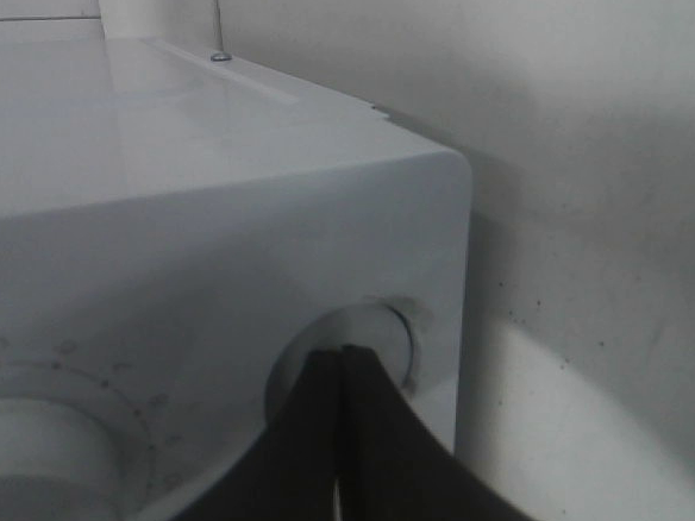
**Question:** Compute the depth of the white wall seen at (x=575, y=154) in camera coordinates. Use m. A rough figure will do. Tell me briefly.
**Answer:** Looks like 0.11 m.

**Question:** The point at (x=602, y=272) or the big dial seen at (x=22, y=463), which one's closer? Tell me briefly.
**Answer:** Pretty sure it's the big dial seen at (x=22, y=463).

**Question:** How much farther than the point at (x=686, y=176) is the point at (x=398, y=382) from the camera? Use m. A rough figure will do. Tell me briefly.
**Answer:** It's 0.03 m farther away.

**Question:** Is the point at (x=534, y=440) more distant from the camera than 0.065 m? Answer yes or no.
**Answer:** Yes

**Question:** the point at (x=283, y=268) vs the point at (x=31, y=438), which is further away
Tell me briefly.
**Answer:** The point at (x=283, y=268) is further away.

